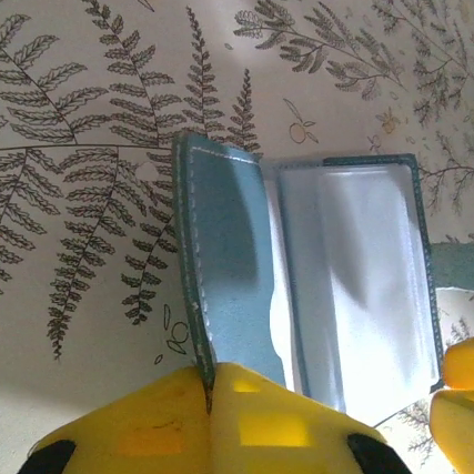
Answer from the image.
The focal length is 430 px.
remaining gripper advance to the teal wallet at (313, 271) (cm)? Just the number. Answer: 5.7
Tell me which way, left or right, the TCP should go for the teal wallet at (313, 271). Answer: right
